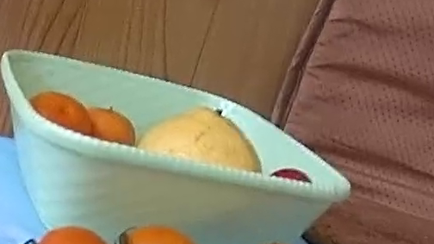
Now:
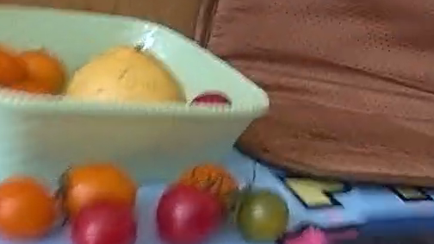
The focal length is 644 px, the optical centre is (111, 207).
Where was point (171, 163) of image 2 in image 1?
[240, 243]
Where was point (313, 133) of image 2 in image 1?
[384, 232]
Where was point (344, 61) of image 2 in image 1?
[419, 165]
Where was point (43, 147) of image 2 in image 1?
[105, 202]
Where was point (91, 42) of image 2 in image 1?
[168, 105]
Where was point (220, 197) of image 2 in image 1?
out of view
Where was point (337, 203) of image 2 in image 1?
out of view
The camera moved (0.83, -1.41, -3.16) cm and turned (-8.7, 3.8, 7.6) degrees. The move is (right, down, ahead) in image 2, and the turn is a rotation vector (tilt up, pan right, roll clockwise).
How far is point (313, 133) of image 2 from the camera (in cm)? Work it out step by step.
In image 1: (384, 232)
Lens distortion: too large to triangulate
Estimated depth ≈ 43.1 cm
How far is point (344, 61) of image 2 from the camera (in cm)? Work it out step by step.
In image 1: (419, 165)
Lens distortion: too large to triangulate
Estimated depth ≈ 51.9 cm
